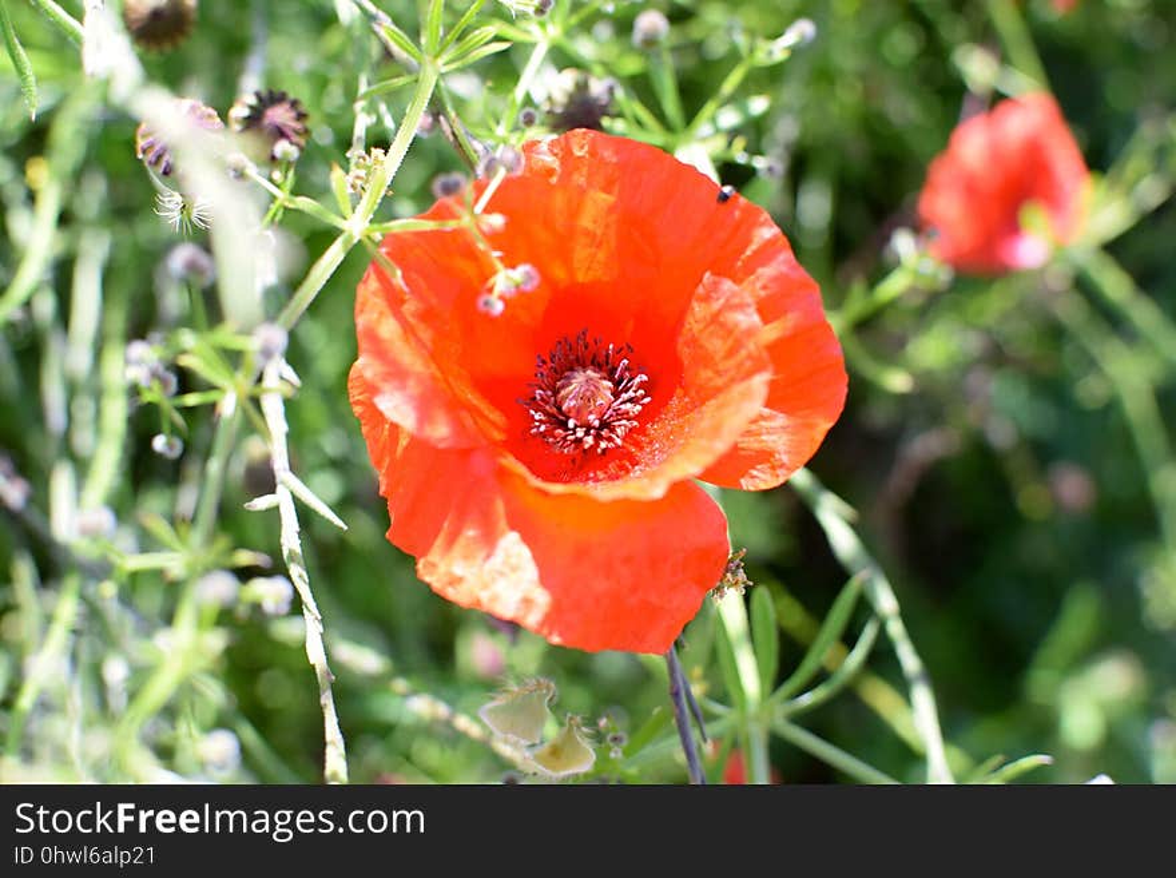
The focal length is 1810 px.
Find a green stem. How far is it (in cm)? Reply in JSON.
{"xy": [885, 611], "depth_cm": 29.4}
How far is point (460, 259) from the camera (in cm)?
24.8
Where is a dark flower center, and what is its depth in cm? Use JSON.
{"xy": [585, 396], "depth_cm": 27.3}
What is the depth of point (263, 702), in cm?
38.6
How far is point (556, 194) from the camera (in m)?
0.249
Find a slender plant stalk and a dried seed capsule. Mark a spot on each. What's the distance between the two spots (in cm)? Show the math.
Slender plant stalk: pixel (301, 573), depth ≈ 23.2 cm
Dried seed capsule: pixel (157, 143), depth ≈ 23.9 cm
Difference across the image ≈ 6.0 cm
Depth difference = 23.9 - 23.2 = 0.7 cm
Straight-line distance = sqrt(difference across the image^2 + depth difference^2) = sqrt(6.0^2 + 0.7^2) = 6.0 cm
